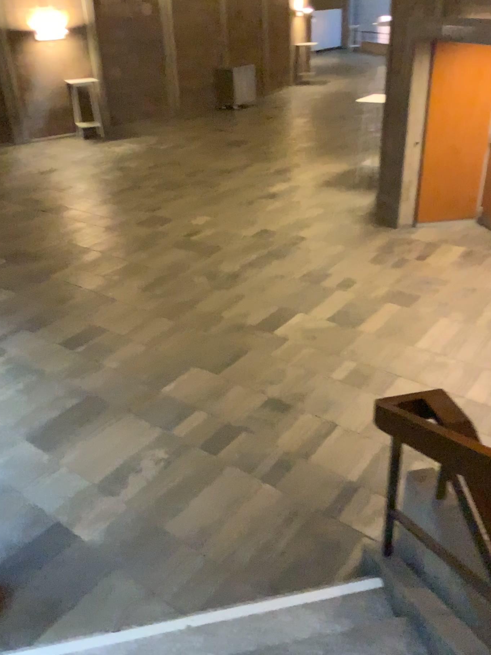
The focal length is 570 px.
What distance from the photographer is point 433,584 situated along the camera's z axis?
240cm

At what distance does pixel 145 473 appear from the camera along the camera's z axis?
350cm

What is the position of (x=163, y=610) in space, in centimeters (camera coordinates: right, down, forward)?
(-38, 132, 267)

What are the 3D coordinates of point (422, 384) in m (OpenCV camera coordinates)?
(1.29, 0.41, 4.18)

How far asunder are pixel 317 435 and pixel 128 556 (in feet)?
4.64

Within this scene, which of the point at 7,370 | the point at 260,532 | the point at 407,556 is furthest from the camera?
the point at 7,370

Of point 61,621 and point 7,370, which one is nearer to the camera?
point 61,621

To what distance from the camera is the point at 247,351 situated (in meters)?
4.65

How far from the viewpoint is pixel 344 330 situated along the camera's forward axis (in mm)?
4859

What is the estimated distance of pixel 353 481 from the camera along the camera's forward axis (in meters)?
3.37

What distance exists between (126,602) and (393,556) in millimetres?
1275

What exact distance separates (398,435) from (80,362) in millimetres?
3142

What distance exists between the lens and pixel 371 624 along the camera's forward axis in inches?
92.3

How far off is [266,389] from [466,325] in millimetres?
1869

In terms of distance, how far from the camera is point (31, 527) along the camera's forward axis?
3149mm

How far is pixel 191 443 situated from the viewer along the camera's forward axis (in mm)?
3732

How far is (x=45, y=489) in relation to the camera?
134 inches

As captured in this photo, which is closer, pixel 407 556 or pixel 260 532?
pixel 407 556

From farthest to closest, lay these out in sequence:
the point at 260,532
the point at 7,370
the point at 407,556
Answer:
1. the point at 7,370
2. the point at 260,532
3. the point at 407,556

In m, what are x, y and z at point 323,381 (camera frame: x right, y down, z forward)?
(0.58, 0.40, 4.26)

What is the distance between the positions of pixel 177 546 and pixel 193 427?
0.98 meters

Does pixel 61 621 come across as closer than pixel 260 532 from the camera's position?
Yes

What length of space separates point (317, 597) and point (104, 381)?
8.01 ft
